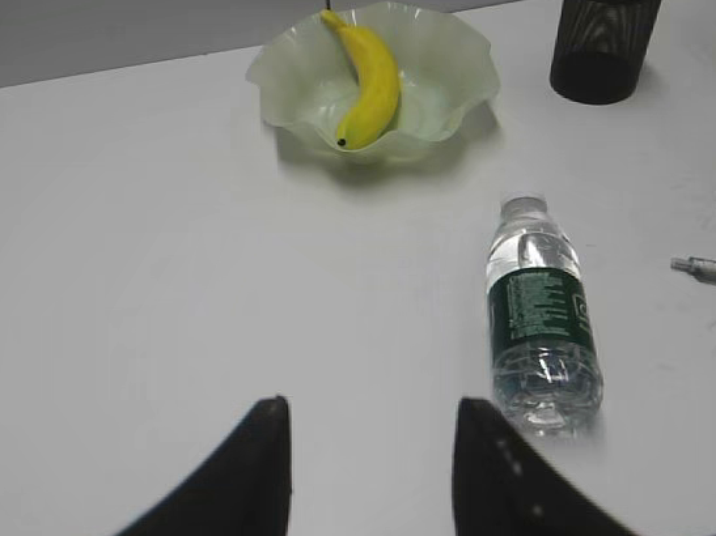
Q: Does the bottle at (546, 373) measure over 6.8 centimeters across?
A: no
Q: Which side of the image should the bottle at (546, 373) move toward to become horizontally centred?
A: left
